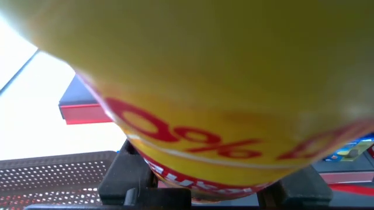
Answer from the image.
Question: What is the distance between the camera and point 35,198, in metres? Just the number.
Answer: 0.358

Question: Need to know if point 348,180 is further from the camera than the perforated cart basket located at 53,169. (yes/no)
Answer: yes

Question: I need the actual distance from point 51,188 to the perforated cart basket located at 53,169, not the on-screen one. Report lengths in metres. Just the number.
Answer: 0.052

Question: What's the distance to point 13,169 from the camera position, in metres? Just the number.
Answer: 0.323

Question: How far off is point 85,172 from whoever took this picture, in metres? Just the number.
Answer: 0.343

